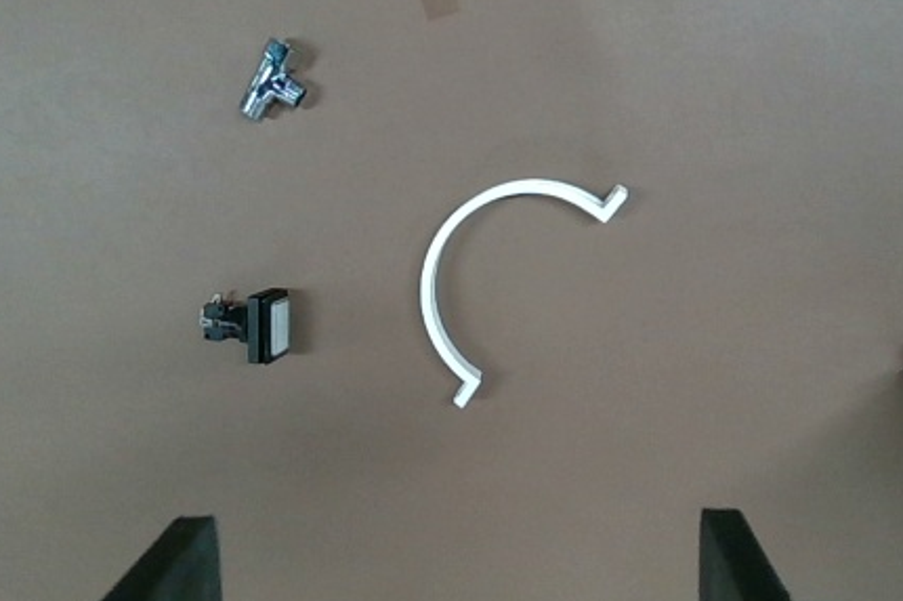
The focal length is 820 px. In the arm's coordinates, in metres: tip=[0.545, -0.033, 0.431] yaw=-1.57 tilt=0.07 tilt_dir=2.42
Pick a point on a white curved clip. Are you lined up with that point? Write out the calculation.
White curved clip: at (553, 190)
Going straight down, the gripper lands at: (527, 225)
Gap right in the picture: about 0.019 m
Gap up in the picture: about 0.025 m
Picture right, in the arm's axes = (cos(yaw), sin(yaw)) = (cos(-1.57), sin(-1.57)) = (0.001, -1.000)
Picture up, in the arm's axes = (-sin(yaw), cos(yaw)) = (1.000, 0.001)
Move = gap right * picture right + gap up * picture up = 0.019 * (0.001, -1.000) + 0.025 * (1.000, 0.001) = (0.025, -0.019) m
Goal = tip + move = (0.545, -0.033) + (0.025, -0.019) = (0.570, -0.052) m
Length of the move = sqrt(0.025^2 + (-0.019)^2) = 0.031 m
Lined up (within 0.02 m)? 0.031 >= 0.02, so no
